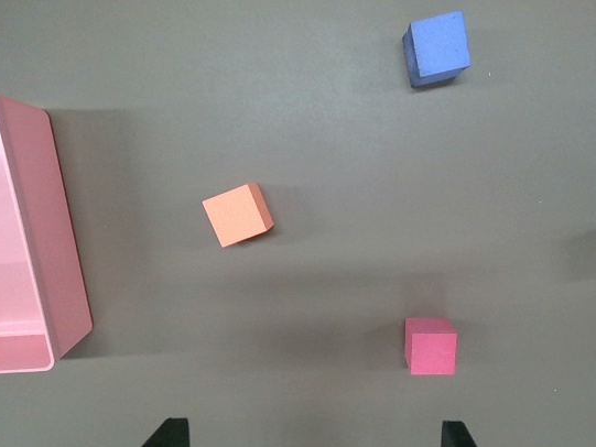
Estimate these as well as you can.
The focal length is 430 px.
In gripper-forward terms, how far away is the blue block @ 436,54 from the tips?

335mm

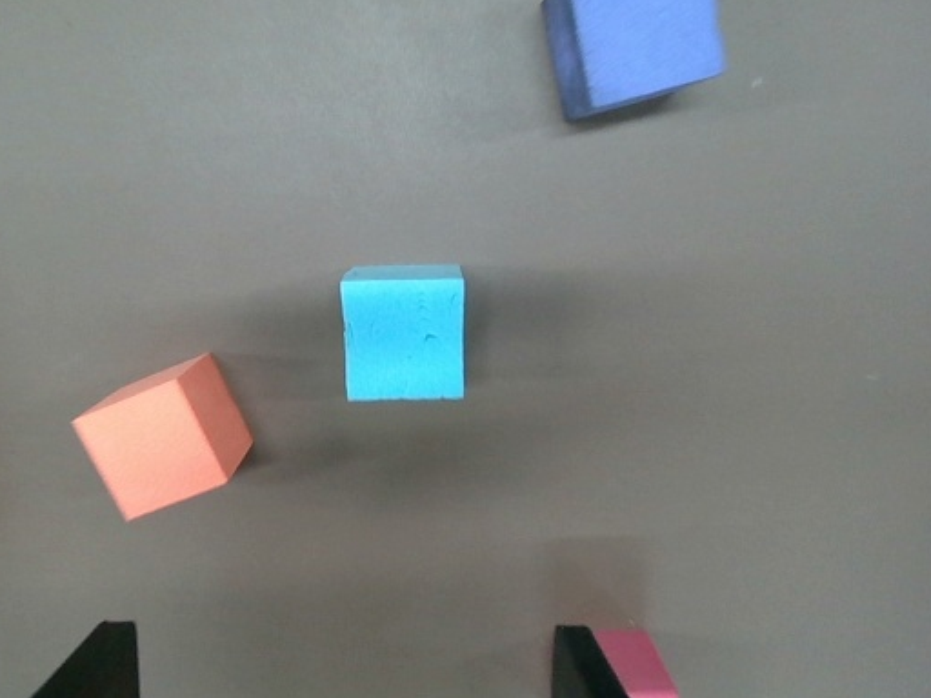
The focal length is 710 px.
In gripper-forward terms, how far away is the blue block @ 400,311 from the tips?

178mm

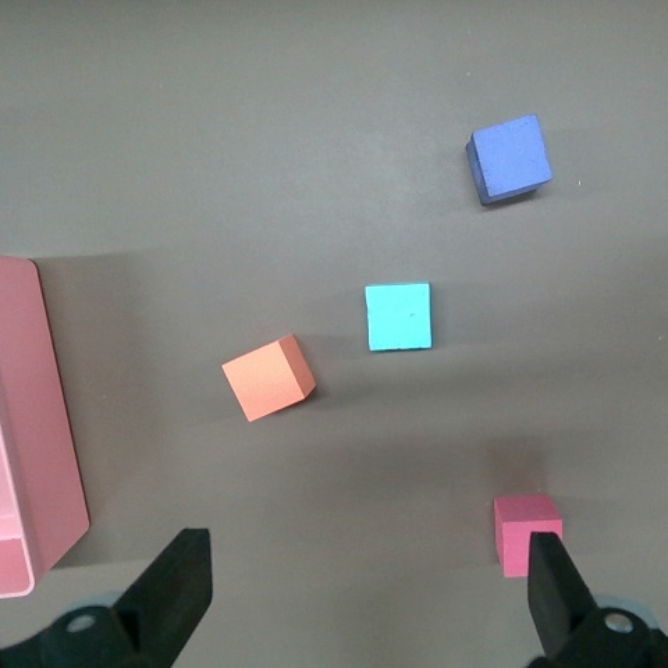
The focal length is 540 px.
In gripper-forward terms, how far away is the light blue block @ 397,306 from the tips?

335mm

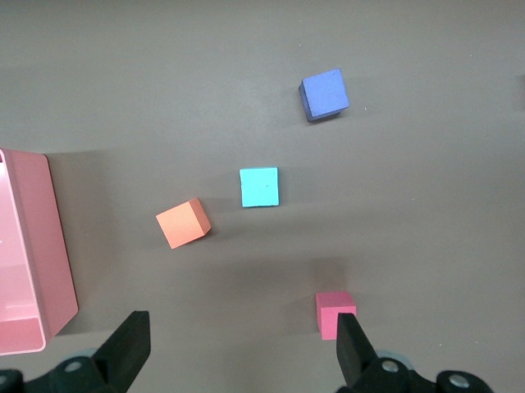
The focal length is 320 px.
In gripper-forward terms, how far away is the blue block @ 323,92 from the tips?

331mm

